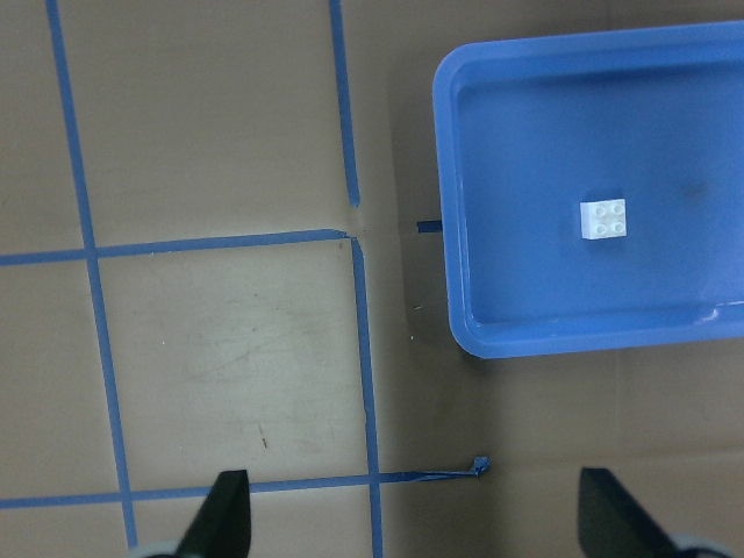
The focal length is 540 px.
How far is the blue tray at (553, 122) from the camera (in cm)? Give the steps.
Actual size ≈ 26.5 cm
Opposite edges: (586, 34), (609, 347)
Apparent size = √((609 − 586)² + (347 − 34)²) = 314 px
Distance from the camera = focal length × actual size ÷ apparent size = 540 × 26.5 ÷ 314 = 45.6 cm
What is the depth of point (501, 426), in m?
0.52
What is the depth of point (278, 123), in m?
0.48
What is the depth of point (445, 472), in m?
0.52
